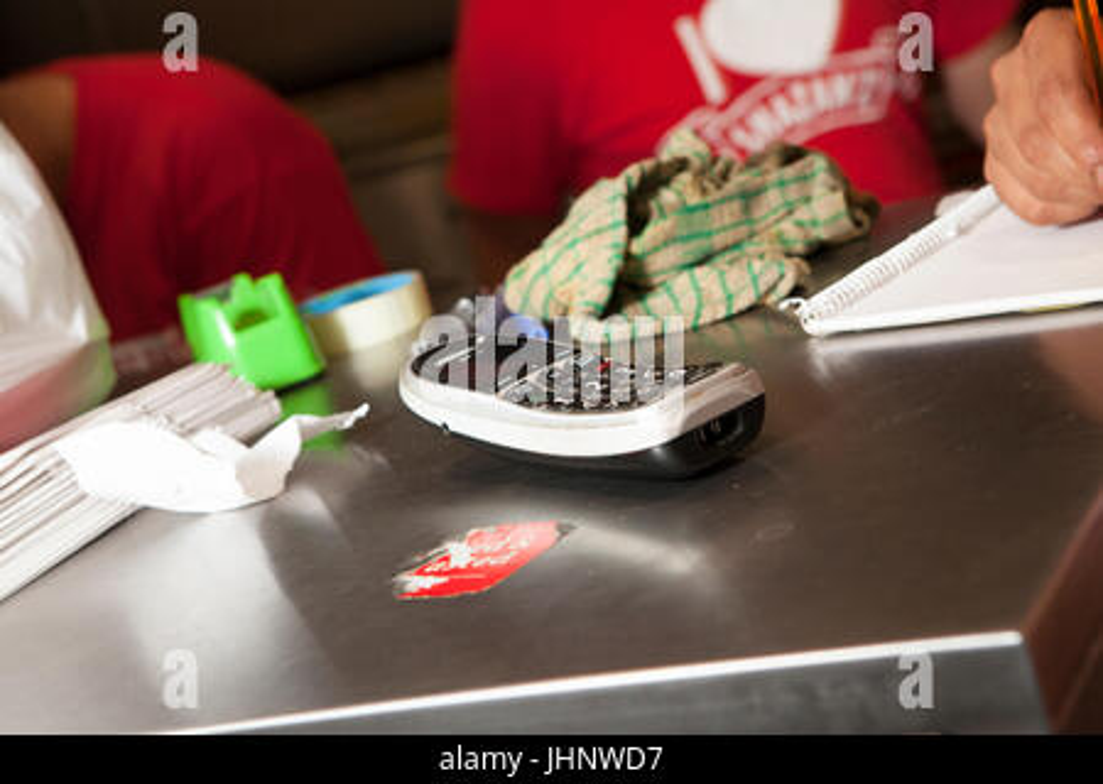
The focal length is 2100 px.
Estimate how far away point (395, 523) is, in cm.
101.7
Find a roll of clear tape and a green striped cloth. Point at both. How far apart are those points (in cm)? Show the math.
Roll of clear tape: pixel (368, 312), depth ≈ 137.1 cm
Green striped cloth: pixel (687, 238), depth ≈ 124.4 cm
Difference in the image plane ≈ 20.3 cm
Depth difference = 137.1 - 124.4 = 12.7 cm
Total distance = √(difference in the image plane² + depth difference²) = √(20.3² + 12.7²) = 23.9 cm
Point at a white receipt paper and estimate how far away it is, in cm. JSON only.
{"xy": [189, 461], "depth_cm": 109.0}
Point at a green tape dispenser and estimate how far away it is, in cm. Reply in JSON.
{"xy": [251, 331], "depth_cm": 129.9}
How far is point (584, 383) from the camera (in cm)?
101.3
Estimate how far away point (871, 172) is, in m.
1.94
